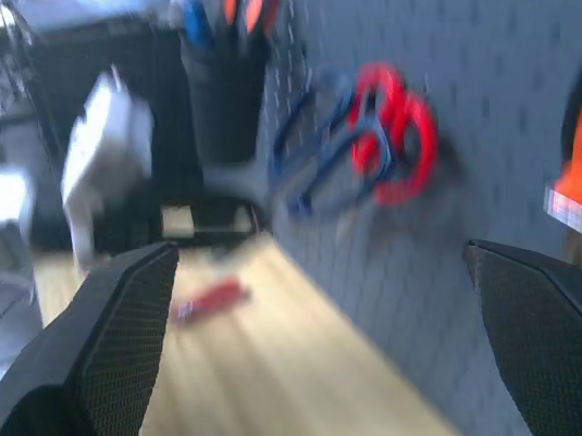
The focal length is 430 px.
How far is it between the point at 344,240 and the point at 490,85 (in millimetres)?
211

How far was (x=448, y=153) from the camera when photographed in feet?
0.919

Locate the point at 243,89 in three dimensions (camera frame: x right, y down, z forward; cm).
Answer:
(-4.4, -11.8, 39.1)

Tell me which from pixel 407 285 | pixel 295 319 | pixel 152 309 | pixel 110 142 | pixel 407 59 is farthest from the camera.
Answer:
pixel 295 319

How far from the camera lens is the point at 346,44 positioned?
1.086 ft

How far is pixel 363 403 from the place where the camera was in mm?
384

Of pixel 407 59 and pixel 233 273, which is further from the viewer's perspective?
pixel 233 273

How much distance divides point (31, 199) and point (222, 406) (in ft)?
0.819

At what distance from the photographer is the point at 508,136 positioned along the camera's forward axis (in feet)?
0.796

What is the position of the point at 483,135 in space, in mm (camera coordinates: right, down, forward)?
(113, -49, 255)

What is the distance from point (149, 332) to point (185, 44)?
0.349 m

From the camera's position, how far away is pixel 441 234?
0.306 meters

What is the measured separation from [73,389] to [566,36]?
244 mm

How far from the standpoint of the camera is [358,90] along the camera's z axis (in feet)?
0.989

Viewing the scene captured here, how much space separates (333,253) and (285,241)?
11.0cm

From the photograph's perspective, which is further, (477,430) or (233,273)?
(233,273)

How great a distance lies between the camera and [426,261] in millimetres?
327

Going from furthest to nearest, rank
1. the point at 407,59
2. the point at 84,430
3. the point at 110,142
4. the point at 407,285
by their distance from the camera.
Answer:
the point at 407,285, the point at 407,59, the point at 110,142, the point at 84,430

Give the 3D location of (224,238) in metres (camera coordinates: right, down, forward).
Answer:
(-0.040, 0.012, 0.258)

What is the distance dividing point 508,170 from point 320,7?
7.85 inches

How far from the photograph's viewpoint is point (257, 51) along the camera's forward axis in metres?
0.392

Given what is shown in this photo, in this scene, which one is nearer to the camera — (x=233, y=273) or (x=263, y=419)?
(x=263, y=419)

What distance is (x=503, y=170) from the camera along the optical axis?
0.252 m
